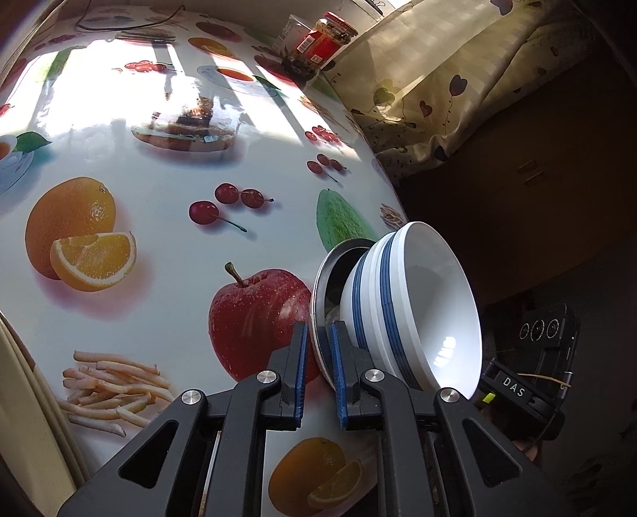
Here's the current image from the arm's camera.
Question: How far back from the lens is pixel x=163, y=241? Tell me briefly.
Answer: 12.1cm.

Question: How far back from the lens is pixel x=450, y=343? Answer in a sentence.
Answer: I'd estimate 16.6cm.

Question: Farther one, pixel x=210, y=229 or pixel x=355, y=70? Answer in a sentence.
Answer: The farther one is pixel x=355, y=70.

Question: Distance of pixel x=276, y=94 from the lens? Tell me briefly.
Answer: About 25.8cm.

Question: Give me the range from the camera to pixel x=336, y=112. Tell me briefly.
Answer: About 35.4cm from the camera.

Question: pixel x=262, y=275 further than 8cm from cam
Write 1 for yes and 0 for no.
Answer: 1

